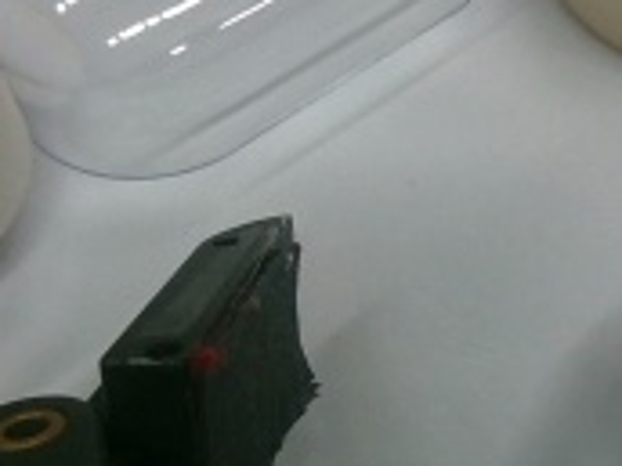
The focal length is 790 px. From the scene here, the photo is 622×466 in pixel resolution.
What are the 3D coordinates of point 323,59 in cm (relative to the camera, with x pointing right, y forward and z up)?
(0.3, 14.5, 3.1)

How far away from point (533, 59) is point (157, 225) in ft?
0.242

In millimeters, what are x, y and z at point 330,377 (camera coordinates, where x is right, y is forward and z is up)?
(3, 114, -21)

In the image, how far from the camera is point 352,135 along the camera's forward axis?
0.136 meters

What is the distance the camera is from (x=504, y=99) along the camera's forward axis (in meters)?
0.139

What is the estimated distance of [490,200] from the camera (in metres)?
0.128

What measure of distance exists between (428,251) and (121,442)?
6.5 cm

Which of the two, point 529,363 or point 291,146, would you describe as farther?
point 291,146

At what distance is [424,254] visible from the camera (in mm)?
123

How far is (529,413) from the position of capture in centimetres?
10.8

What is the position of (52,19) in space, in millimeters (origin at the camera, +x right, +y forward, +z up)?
(-45, 151, 38)

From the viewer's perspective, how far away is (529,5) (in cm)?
15.1

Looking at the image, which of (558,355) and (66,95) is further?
(66,95)

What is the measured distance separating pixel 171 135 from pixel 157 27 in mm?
25

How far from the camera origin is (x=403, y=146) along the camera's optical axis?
0.441 feet

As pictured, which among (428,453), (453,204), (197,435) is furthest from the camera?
(453,204)

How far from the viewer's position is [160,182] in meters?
0.133

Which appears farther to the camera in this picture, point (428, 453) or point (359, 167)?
point (359, 167)

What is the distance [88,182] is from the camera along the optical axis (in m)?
0.135

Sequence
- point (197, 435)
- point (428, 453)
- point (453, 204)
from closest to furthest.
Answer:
point (197, 435) → point (428, 453) → point (453, 204)

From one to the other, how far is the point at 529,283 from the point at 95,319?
0.065m

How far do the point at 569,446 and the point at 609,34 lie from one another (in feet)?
0.258
